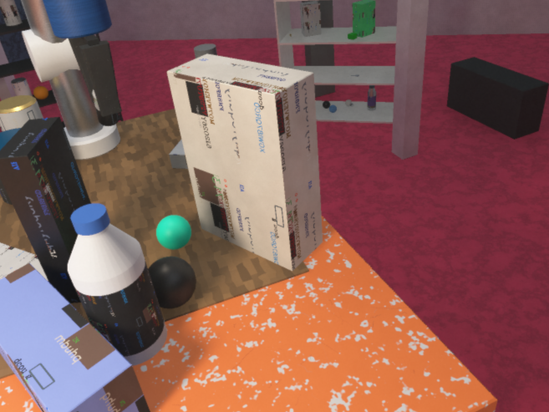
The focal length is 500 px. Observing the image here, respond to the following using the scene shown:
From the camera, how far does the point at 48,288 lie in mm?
493

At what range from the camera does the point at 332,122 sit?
104.11 inches

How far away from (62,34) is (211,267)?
12.25 inches

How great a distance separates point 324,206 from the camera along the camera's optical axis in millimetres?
2024

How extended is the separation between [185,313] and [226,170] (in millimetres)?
166

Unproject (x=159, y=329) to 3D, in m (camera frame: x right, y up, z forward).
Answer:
(-0.116, -0.124, 0.502)

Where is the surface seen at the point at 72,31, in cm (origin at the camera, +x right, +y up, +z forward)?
(-21.8, 18.8, 53.0)

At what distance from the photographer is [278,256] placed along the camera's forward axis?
1.932ft

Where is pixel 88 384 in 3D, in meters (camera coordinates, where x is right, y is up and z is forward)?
(-0.147, -0.141, 0.396)

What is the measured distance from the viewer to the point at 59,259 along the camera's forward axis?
0.54 m

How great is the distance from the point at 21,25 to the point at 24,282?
6.740ft

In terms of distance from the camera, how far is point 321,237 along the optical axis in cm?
61.7

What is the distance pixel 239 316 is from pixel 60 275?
0.670 ft

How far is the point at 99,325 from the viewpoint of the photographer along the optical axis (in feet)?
1.53

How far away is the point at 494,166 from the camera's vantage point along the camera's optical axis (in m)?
2.14

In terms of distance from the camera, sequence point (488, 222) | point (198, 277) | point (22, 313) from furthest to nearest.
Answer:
point (488, 222)
point (198, 277)
point (22, 313)

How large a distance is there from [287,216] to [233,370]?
167 millimetres

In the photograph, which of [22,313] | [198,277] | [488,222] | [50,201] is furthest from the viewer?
[488,222]

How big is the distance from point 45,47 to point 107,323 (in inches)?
20.07

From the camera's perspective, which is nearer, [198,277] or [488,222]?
[198,277]

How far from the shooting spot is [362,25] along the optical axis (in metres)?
2.39

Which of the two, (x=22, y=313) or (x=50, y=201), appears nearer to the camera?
(x=22, y=313)
